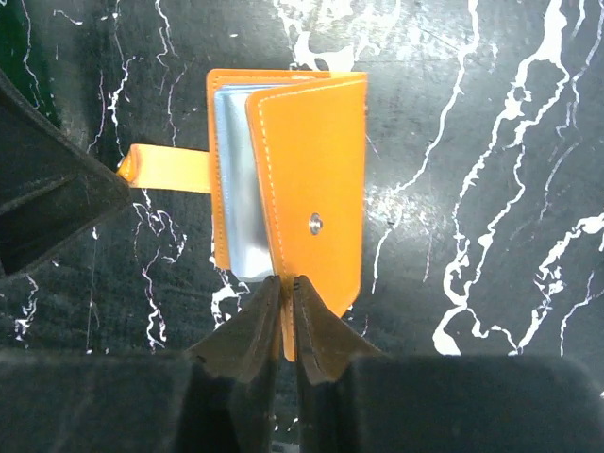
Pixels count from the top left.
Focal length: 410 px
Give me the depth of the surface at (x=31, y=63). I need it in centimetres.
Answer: 19.0 cm
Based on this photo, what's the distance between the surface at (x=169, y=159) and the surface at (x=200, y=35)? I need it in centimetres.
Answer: 6.0 cm
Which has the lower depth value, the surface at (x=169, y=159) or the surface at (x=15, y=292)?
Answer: the surface at (x=169, y=159)
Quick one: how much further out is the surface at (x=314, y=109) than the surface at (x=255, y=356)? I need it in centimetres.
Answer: 7.9 cm
